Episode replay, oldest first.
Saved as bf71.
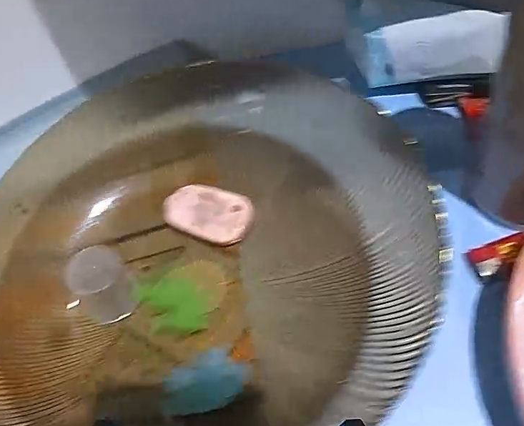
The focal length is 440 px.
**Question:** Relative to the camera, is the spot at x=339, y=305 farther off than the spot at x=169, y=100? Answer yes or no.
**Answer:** no

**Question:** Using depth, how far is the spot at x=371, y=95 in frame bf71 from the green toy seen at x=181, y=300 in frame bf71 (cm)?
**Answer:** 22.5

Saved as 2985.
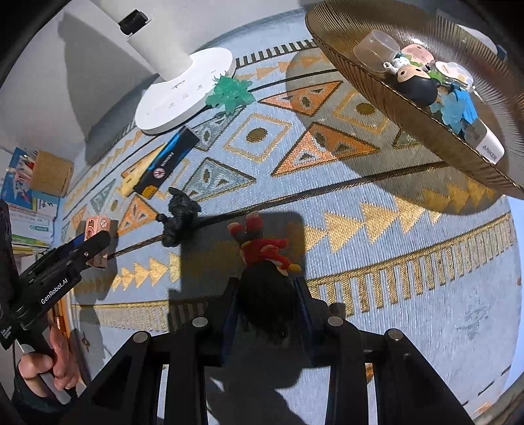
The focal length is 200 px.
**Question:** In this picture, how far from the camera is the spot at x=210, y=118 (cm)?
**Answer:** 16.9

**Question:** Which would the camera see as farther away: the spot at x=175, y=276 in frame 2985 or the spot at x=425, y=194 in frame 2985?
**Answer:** spot at x=175, y=276 in frame 2985

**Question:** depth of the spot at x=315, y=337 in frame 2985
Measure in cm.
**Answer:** 6.8

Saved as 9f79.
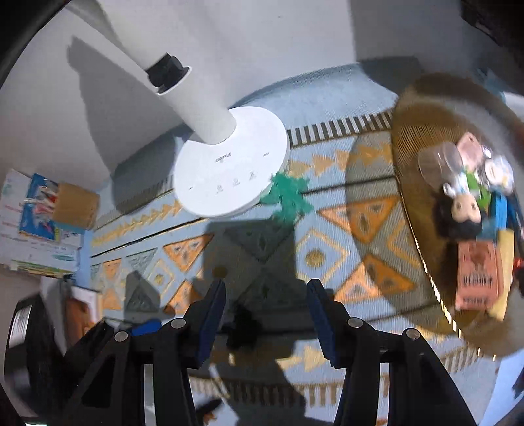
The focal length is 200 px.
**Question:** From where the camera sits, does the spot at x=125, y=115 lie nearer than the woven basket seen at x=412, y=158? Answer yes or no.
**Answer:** no

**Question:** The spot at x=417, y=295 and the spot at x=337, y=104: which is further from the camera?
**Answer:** spot at x=337, y=104

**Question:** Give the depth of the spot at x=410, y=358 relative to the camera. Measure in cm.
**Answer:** 4.9

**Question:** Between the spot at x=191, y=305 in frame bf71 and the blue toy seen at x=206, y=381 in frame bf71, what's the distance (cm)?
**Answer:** 5.0

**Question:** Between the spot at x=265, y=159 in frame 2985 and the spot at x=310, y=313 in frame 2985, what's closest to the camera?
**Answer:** spot at x=310, y=313 in frame 2985

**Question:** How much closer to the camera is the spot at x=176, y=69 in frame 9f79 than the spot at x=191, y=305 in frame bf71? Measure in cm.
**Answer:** 12.9

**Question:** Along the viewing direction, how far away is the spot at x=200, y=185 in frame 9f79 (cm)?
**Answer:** 22.6

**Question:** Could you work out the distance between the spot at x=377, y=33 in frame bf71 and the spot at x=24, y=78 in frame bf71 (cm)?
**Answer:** 30.4

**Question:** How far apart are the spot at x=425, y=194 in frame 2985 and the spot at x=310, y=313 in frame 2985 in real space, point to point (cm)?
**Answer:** 10.8

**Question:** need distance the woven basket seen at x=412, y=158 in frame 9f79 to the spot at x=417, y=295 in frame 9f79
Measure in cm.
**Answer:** 12.8

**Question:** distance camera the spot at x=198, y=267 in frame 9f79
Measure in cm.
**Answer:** 22.0

